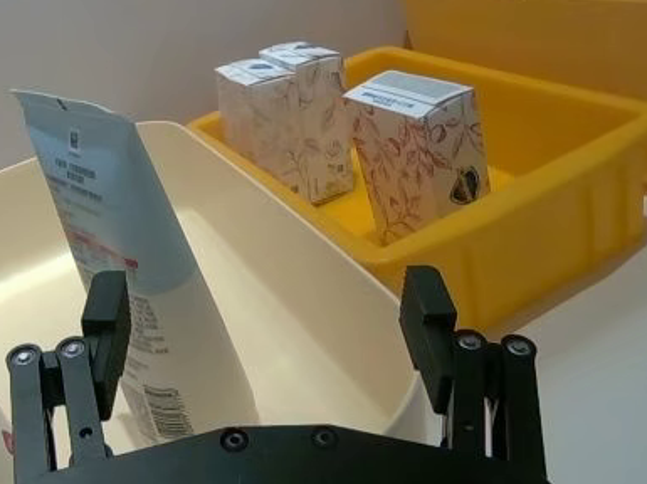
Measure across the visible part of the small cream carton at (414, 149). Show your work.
True span ≈ 6.6 cm
Endpoints: (362, 163), (481, 132)
Apparent span = √((481 − 362)² + (163 − 132)²) = 123 px
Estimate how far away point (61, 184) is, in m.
0.230
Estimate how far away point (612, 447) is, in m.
0.248
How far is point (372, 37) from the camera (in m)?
0.542
